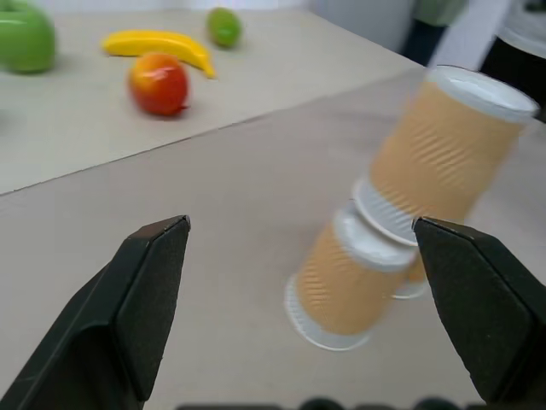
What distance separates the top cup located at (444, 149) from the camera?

It's 16.1 cm away.

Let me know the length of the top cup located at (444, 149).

About 9.3 cm, I think.

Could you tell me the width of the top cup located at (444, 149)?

My estimate is 5.7 cm.

